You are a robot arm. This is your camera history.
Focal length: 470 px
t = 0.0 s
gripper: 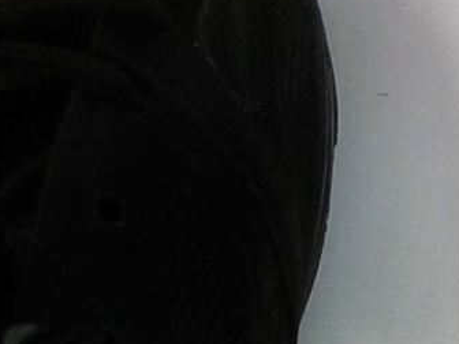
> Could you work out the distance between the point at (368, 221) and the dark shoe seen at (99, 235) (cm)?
9.3 cm
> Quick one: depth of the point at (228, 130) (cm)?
8.0 cm
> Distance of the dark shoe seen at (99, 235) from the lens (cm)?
6.5 cm
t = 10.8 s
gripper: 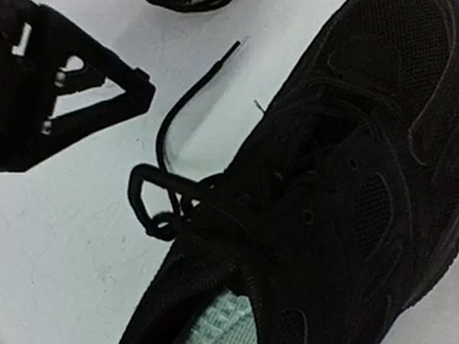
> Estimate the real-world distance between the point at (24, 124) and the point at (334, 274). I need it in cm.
13.0 cm
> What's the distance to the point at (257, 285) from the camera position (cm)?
13.6 cm
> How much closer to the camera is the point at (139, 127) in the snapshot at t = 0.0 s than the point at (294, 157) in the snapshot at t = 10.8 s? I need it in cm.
9.1 cm
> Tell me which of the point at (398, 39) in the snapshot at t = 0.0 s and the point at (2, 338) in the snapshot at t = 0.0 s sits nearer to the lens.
the point at (2, 338) in the snapshot at t = 0.0 s
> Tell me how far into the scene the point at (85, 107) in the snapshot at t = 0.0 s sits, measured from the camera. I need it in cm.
7.0 cm
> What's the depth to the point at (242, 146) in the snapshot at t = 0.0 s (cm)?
8.0 cm
